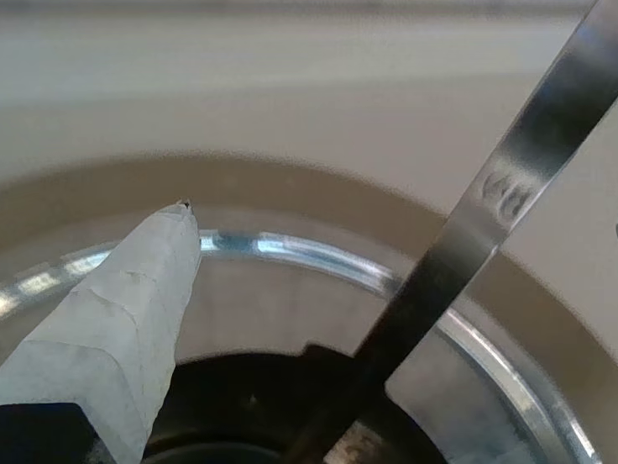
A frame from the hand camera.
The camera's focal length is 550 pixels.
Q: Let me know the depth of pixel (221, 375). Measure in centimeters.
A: Pixel (221, 375) sits about 18.4 cm away.
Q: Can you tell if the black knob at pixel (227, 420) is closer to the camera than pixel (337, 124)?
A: yes
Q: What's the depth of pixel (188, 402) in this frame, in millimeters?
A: Looks like 179 mm.
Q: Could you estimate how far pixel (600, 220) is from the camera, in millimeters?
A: It's roughly 258 mm from the lens.
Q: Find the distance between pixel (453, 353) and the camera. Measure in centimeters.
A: 20.6 cm or so.
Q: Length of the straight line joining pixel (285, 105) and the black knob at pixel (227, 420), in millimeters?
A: Looks like 155 mm.
